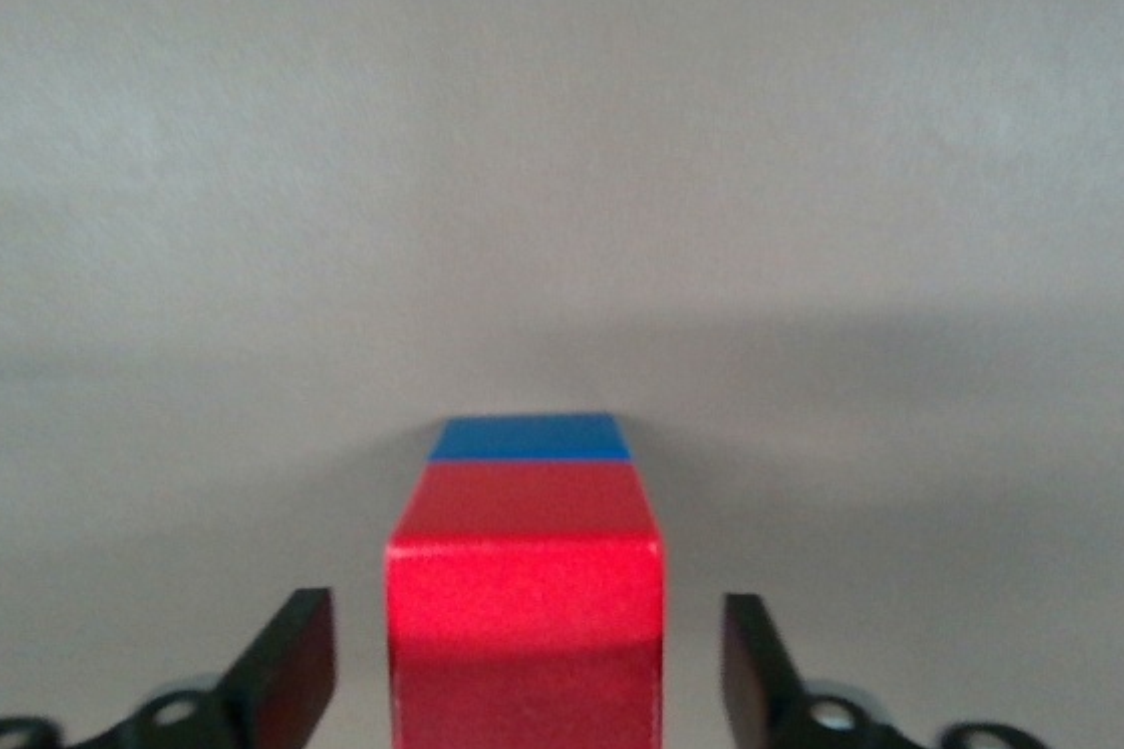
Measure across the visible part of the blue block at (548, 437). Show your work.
Actual size: about 4.9 cm
Opposite edges: (438, 437), (623, 437)
Size in the image = 623 - 438 = 185 px
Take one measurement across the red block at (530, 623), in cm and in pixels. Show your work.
Actual size: about 4.7 cm
Opposite edges: (389, 628), (662, 620)
Size in the image = sqrt((662 - 389)^2 + (628 - 620)^2) = 273 px
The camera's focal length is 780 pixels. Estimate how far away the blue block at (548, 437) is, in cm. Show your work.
Depth = focal length * actual size / size in the image = 780 * 4.9 / 185 = 20.7 cm
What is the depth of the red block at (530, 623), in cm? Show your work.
Depth = focal length * actual size / size in the image = 780 * 4.7 / 273 = 13.4 cm
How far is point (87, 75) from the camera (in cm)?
21.2
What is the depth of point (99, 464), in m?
0.22
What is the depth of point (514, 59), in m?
0.22
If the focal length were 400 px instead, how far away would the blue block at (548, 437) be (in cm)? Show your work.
Depth = focal length * actual size / size in the image = 400 * 4.9 / 185 = 10.6 cm
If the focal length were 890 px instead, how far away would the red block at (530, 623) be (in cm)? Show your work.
Depth = focal length * actual size / size in the image = 890 * 4.7 / 273 = 15.3 cm
